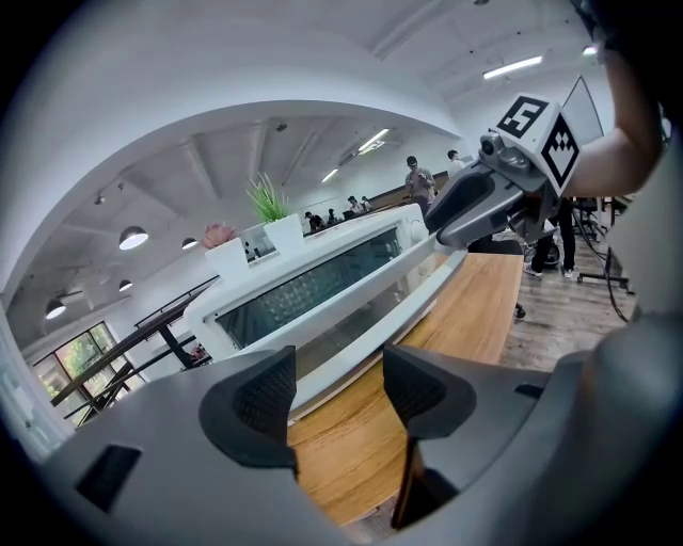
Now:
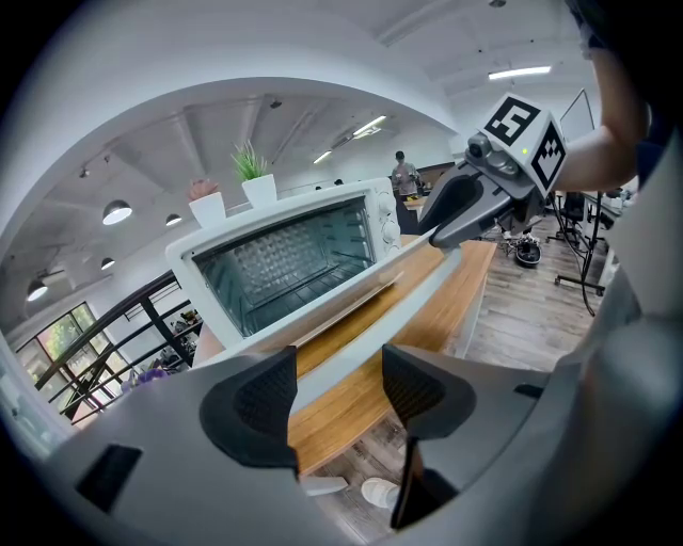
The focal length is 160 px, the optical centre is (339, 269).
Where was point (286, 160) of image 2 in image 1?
[295, 181]
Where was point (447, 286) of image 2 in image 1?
[483, 312]
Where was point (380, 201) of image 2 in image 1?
[412, 230]
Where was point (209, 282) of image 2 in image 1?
[235, 338]
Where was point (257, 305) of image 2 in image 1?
hidden
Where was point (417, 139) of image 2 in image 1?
[422, 147]
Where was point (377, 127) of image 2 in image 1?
[380, 141]
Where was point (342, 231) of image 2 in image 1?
[368, 262]
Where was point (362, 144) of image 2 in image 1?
[368, 158]
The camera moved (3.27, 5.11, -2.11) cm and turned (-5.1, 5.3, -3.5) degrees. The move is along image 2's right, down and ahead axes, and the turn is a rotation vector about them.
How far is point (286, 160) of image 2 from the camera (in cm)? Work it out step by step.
Same point in image 1: (295, 181)
Lens distortion: too large to triangulate
Depth ≈ 468.5 cm
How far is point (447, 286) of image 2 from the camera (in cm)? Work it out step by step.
Same point in image 1: (483, 312)
Lens distortion: too large to triangulate
Depth ≈ 35.6 cm
